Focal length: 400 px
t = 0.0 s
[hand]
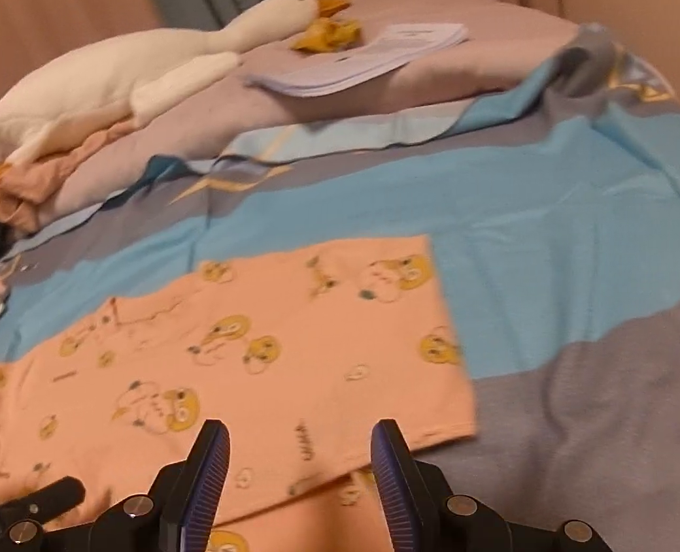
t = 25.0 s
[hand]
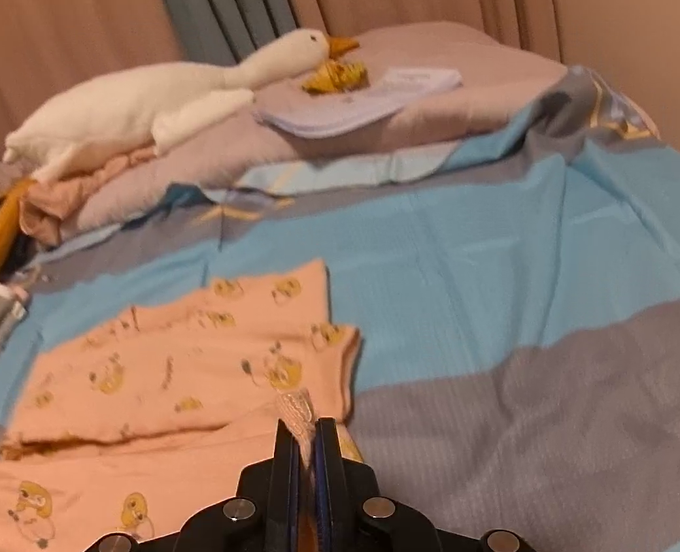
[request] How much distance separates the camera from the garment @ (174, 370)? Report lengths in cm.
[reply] ~31.3 cm
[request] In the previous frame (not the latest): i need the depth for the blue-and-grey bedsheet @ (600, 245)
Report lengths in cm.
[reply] ~25.0 cm
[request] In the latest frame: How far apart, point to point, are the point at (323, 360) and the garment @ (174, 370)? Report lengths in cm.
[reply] ~13.5 cm
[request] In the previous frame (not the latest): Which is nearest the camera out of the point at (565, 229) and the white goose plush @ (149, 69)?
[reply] the point at (565, 229)
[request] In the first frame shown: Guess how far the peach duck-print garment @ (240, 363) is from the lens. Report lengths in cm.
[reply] ~25.6 cm
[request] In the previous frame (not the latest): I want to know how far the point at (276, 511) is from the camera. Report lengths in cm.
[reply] ~18.0 cm
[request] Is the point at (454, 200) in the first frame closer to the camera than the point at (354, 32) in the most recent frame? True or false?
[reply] true
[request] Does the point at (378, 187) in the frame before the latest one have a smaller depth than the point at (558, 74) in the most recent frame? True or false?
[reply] true
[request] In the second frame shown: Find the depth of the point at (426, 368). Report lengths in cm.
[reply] ~26.5 cm
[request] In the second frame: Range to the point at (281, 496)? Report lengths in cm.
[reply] ~7.7 cm
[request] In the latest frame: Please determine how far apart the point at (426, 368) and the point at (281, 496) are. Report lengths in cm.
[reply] ~20.1 cm
